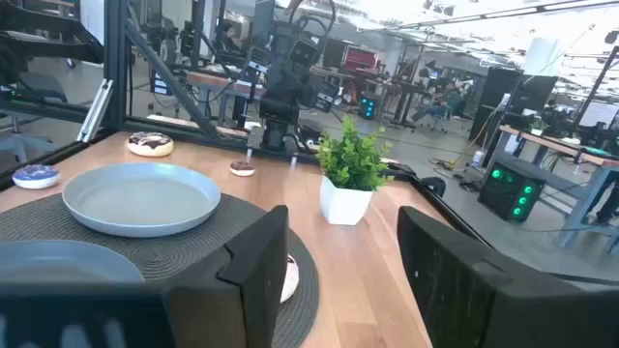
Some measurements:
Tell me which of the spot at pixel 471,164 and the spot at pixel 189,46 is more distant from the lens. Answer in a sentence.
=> The spot at pixel 471,164 is the more distant one.
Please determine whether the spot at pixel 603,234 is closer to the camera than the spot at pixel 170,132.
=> No.
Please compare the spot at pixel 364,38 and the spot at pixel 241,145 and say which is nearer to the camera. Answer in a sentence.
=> The spot at pixel 241,145 sits closer.
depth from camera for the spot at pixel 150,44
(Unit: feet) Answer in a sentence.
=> I'd estimate 2.3 ft.
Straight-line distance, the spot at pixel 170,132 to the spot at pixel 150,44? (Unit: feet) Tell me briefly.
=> Around 0.6 ft.
